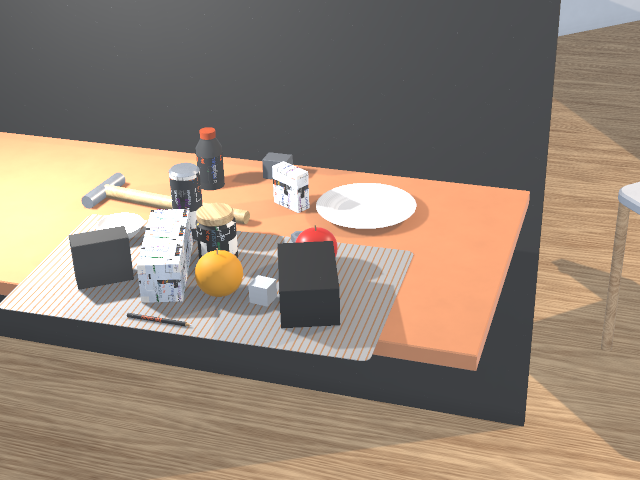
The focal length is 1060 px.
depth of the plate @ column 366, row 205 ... 6.5 feet
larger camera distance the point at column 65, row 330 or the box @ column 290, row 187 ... the point at column 65, row 330
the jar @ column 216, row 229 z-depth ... 5.7 feet
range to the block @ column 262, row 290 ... 5.5 feet
